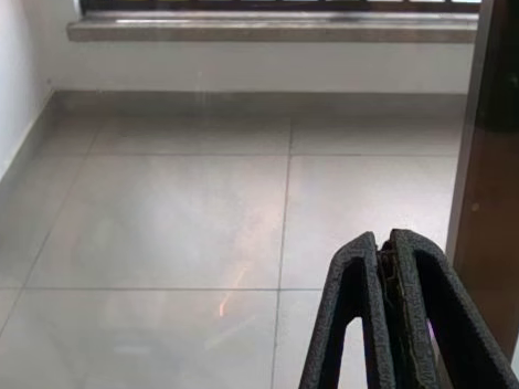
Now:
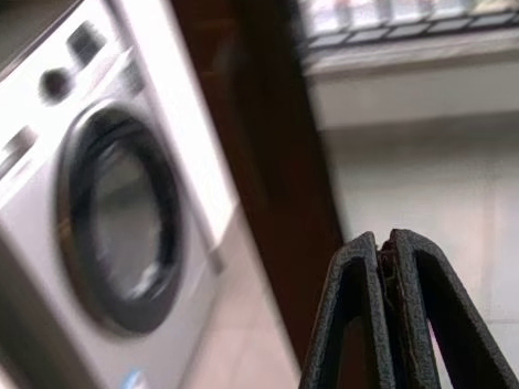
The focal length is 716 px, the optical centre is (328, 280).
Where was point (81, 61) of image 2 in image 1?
out of view
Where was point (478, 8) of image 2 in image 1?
out of view
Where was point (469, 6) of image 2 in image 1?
out of view
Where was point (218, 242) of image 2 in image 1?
out of view
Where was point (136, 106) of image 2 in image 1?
out of view
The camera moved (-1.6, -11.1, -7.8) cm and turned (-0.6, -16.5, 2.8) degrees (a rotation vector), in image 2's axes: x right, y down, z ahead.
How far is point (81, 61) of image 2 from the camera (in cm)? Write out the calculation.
In image 1: out of view, so can't triangulate
Estimated depth ~ 154.3 cm
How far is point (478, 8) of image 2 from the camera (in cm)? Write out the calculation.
In image 1: out of view, so can't triangulate
Estimated depth ~ 261.7 cm
